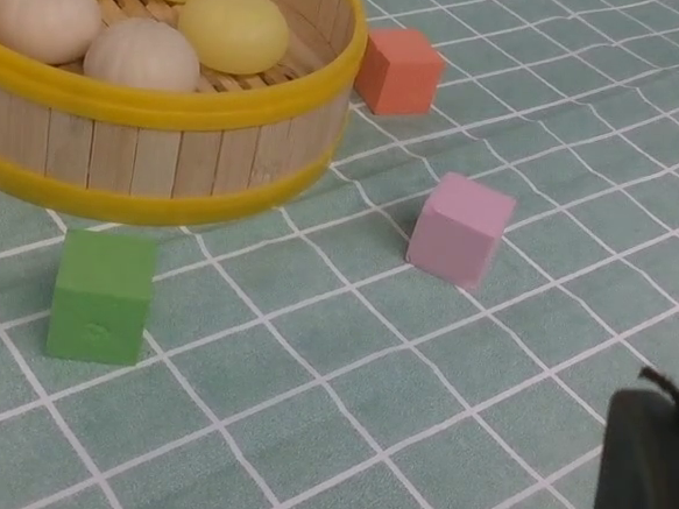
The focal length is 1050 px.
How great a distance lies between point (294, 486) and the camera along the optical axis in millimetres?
370

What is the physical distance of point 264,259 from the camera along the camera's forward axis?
45.9cm

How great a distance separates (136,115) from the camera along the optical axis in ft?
1.39

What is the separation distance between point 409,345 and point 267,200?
0.325ft

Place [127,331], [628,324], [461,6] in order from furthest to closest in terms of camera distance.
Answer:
[461,6] → [628,324] → [127,331]

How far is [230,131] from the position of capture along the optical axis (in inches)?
17.45

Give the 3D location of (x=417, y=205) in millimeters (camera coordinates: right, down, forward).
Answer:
(38, -24, 519)

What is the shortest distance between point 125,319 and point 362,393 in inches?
3.82

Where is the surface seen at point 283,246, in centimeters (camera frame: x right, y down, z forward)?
(-2.5, -0.4, 46.9)

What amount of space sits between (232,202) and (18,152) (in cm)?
9.5

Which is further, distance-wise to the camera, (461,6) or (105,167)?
(461,6)

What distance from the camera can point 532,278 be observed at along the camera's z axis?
494 millimetres

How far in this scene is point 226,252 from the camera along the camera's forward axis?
0.46 metres

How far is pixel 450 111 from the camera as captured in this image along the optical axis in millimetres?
598

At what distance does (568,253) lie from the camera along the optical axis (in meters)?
0.52

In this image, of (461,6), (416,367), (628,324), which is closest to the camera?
(416,367)

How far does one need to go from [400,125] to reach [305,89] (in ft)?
0.40

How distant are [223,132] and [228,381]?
0.11 m

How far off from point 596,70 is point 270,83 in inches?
10.57

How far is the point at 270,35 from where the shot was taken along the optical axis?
509mm

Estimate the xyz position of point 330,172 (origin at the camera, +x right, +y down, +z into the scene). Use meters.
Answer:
(-0.005, -0.041, 0.522)

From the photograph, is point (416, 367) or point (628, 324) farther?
point (628, 324)

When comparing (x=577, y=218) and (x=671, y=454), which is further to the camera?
(x=577, y=218)
